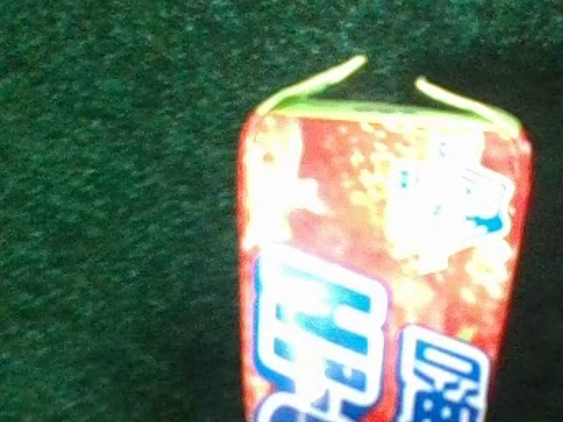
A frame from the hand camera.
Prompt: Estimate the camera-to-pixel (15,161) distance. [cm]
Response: 14.9 cm.

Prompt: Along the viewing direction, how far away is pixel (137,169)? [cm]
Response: 14.7 cm.

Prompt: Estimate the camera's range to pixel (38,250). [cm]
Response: 14.8 cm.

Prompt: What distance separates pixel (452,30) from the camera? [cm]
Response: 14.7 cm.

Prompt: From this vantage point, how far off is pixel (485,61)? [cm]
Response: 14.7 cm.

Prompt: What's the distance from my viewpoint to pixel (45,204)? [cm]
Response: 14.8 cm.

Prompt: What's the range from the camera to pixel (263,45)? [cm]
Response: 14.8 cm.

